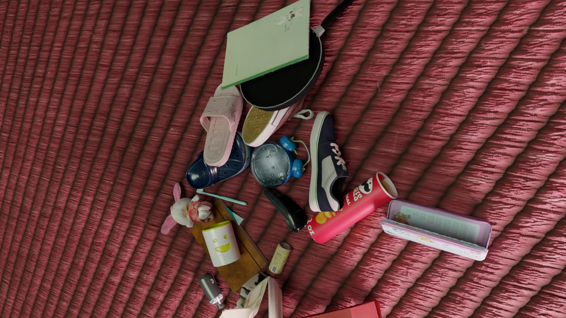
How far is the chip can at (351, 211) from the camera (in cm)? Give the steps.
Opposite edges: (309, 233), (392, 181)
Real span across the view ≈ 22.8 cm
Span in the image = sqrt((392 - 309)^2 + (233 - 181)^2) = 98 px
Focal length ≈ 410 px
Depth = focal length * real span / span in the image = 410 * 22.8 / 98 = 95.4 cm
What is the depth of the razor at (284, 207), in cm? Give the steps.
Opposite edges: (264, 187), (298, 231)
Real span across the view ≈ 14.5 cm
Span in the image = sqrt((298 - 264)^2 + (231 - 187)^2) = 56 px
Depth = focal length * real span / span in the image = 410 * 14.5 / 56 = 106.2 cm
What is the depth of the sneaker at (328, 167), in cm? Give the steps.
Opposite edges: (327, 111), (325, 212)
Real span across the view ≈ 23.1 cm
Span in the image = sqrt((327 - 325)^2 + (212 - 111)^2) = 101 px
Depth = focal length * real span / span in the image = 410 * 23.1 / 101 = 93.8 cm
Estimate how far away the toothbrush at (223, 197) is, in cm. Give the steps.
Opposite edges: (196, 190), (247, 203)
Real span across the view ≈ 15.0 cm
Span in the image = sqrt((247 - 196)^2 + (203 - 190)^2) = 53 px
Depth = focal length * real span / span in the image = 410 * 15.0 / 53 = 116.0 cm
